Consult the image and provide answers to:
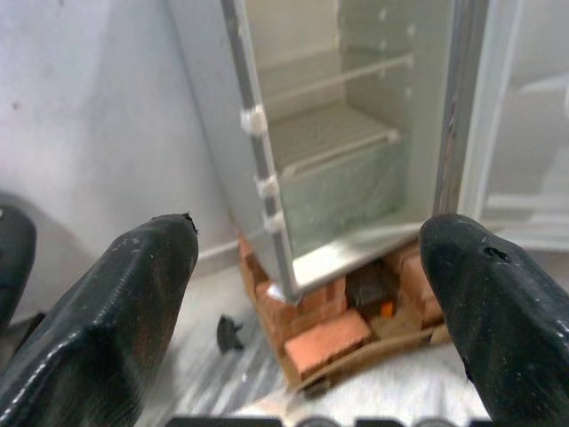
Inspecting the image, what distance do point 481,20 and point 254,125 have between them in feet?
1.45

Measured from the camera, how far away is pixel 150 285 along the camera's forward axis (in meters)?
0.07

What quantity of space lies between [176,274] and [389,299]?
0.99 m

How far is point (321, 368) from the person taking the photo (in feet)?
2.83

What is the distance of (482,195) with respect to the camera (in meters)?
0.74

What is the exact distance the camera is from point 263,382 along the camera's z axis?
903 mm

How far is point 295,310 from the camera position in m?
0.88

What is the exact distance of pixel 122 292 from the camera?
0.06 metres

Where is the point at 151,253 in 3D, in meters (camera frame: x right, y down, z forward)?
(-0.028, 0.008, 0.073)

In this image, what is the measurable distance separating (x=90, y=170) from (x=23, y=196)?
17.2 cm

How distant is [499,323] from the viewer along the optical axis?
6.8 cm

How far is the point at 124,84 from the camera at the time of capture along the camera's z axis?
2.920 feet

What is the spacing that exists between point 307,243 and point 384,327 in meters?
0.33

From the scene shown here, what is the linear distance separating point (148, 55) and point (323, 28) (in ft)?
1.43

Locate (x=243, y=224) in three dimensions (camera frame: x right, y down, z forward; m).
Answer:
(-0.122, 0.030, 0.972)

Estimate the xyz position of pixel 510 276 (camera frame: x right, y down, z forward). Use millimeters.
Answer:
(41, 12, 67)

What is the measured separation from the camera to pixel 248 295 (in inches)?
44.48

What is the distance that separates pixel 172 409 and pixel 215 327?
23.9 centimetres
